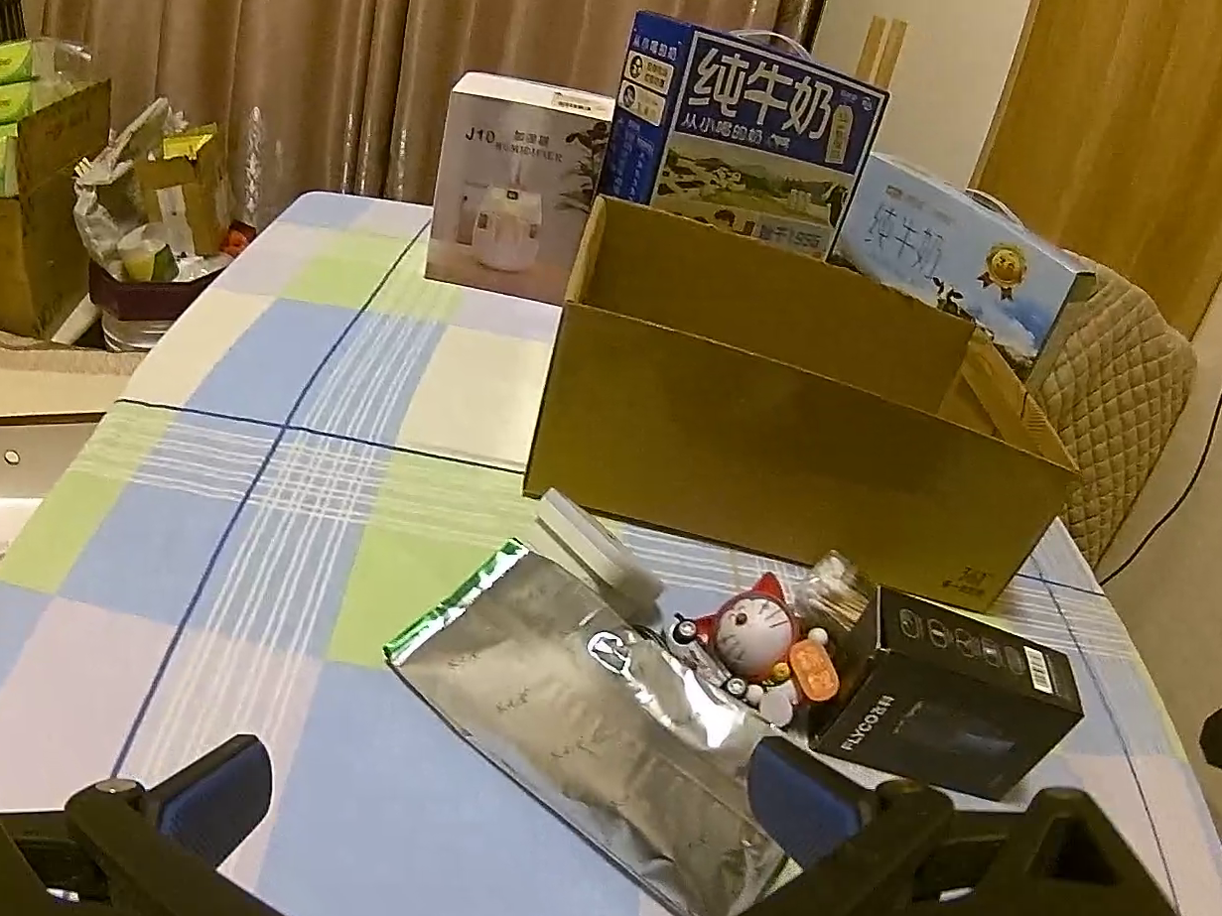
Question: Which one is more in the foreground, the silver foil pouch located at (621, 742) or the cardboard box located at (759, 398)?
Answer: the silver foil pouch

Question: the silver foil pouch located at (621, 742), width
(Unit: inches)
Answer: 3.1 in

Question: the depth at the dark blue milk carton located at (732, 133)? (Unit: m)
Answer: 0.511 m

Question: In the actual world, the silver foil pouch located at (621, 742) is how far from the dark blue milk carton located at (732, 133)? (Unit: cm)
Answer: 49.8 cm

